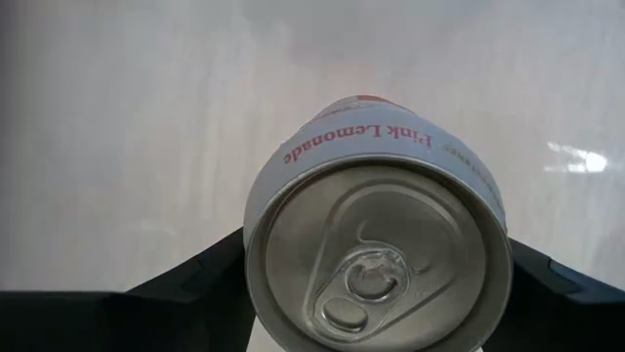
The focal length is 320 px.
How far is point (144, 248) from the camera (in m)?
0.220
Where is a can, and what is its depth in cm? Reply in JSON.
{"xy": [378, 258], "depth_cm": 7.3}
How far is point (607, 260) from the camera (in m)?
0.235
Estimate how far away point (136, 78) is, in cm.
21.5
